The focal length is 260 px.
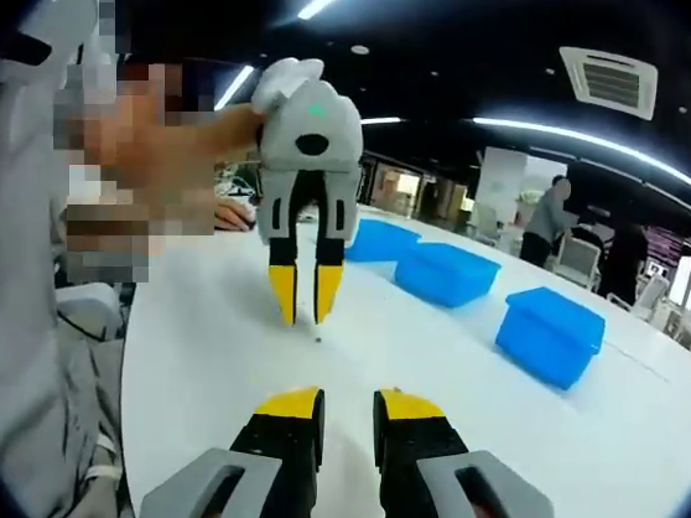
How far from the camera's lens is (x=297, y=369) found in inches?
6.48

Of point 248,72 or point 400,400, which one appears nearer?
point 400,400

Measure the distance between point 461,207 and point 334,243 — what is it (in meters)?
4.762

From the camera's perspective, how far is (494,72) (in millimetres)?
1990

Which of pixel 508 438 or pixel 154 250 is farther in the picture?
pixel 154 250

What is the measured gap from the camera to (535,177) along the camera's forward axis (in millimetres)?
3068

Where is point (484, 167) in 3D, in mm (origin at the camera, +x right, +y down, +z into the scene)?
(2563, -1703, 4136)

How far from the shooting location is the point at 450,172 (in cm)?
431.6

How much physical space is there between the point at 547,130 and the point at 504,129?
0.990 meters

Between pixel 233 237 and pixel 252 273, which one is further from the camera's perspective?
pixel 233 237

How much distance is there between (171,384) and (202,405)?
2.7 centimetres

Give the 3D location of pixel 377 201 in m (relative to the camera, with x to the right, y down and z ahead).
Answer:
(0.581, -1.067, 4.733)

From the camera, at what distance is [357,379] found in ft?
0.545

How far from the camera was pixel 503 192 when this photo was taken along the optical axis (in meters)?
3.920

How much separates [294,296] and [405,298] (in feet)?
0.562

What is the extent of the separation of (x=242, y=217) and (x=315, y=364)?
0.388m

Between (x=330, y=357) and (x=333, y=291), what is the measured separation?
5.0 centimetres

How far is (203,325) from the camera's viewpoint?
0.186 meters

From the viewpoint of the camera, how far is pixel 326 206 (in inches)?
8.12

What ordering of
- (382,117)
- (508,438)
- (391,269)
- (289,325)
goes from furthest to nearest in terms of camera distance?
(382,117)
(391,269)
(289,325)
(508,438)

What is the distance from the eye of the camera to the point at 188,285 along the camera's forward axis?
239mm

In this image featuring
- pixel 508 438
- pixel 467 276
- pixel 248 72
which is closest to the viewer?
pixel 508 438

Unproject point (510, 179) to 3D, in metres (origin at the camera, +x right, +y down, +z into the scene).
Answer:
(2.918, -1.442, 3.812)
